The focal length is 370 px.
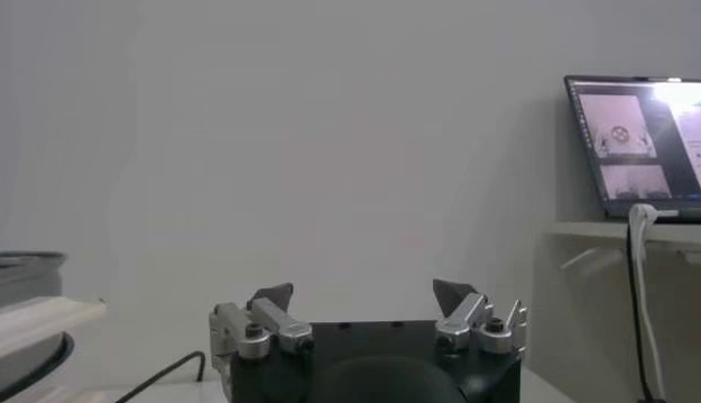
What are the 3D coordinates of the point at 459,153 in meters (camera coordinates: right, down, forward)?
(0.185, -0.081, 0.626)

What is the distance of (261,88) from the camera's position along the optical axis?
0.585 m

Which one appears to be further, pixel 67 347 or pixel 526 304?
pixel 526 304

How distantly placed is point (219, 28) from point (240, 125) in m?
0.154

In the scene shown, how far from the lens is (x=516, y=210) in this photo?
63.3cm

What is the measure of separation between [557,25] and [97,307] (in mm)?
788

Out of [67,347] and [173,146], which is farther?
[173,146]

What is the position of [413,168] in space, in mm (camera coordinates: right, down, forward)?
(104, -54, 614)

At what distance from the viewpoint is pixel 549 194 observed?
64.2 cm

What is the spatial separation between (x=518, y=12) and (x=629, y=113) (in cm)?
25.6

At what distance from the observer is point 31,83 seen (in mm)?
534

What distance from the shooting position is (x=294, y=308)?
0.577 m

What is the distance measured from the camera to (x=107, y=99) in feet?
1.805

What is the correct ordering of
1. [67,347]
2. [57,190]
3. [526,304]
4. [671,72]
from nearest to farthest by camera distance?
[67,347], [57,190], [526,304], [671,72]

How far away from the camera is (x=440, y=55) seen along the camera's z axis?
2.066 ft

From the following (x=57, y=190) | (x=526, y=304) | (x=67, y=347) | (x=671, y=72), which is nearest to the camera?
(x=67, y=347)

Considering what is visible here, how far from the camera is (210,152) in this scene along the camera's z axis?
57.0cm

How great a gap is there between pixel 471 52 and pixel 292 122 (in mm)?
333

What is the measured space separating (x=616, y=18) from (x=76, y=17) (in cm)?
90.8

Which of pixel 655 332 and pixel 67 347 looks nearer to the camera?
pixel 67 347

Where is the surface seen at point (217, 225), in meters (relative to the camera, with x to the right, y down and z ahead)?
(-0.204, 0.036, 0.567)

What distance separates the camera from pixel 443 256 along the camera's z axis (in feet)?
2.011

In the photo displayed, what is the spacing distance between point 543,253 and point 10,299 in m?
0.680
